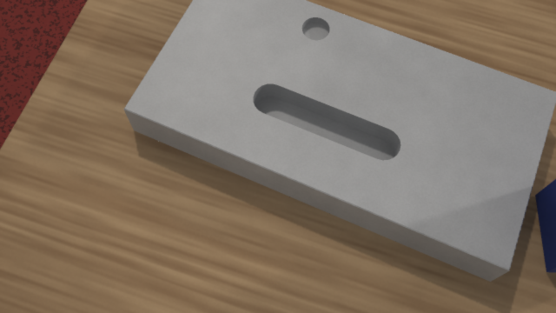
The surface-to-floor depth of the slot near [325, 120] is 1.4 centimetres.
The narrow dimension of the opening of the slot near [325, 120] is 1.9 centimetres.
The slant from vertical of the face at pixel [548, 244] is 0 deg.
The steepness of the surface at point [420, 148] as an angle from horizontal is 0 deg.
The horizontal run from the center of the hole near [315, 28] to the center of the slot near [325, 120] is 5.8 centimetres.
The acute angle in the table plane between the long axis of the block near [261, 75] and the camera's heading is 69 deg.
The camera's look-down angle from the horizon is 66 deg.
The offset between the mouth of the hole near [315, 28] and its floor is 0.5 centimetres.
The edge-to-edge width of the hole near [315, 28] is 1.6 centimetres.
